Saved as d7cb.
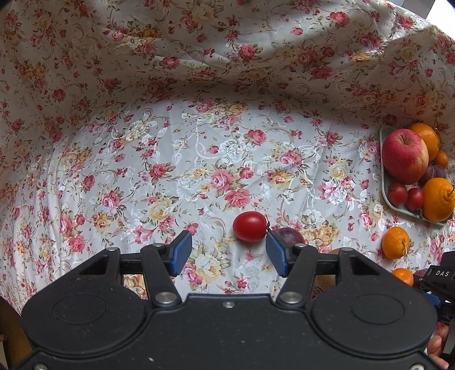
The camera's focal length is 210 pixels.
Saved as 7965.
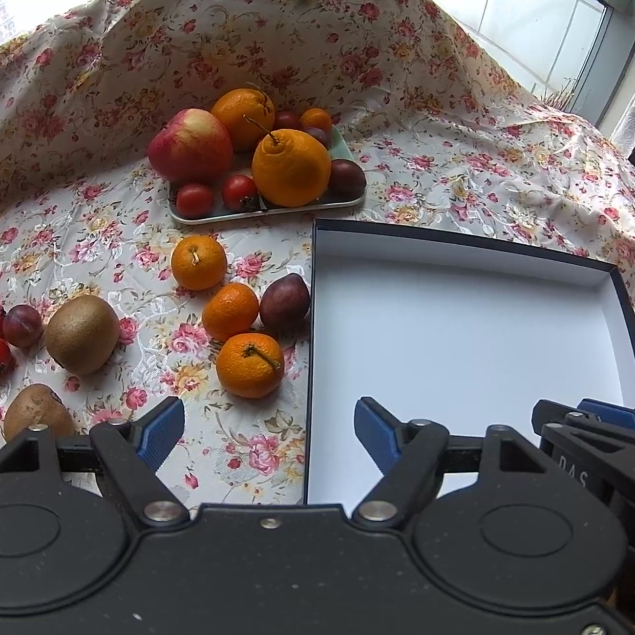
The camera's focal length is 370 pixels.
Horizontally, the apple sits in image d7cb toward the right.
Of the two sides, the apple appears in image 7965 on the left.
